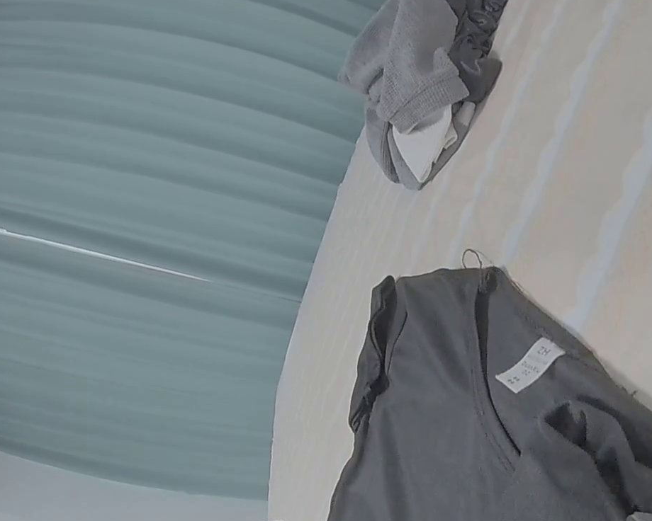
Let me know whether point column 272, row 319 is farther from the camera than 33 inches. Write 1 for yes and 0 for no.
1
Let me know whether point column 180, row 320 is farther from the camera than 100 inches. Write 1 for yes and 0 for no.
0
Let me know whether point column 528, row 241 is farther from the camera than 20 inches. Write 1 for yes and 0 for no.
0
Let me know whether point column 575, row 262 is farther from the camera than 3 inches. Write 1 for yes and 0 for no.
1
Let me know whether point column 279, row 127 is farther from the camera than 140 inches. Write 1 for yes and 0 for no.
0
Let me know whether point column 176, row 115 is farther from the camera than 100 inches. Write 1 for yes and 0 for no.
0
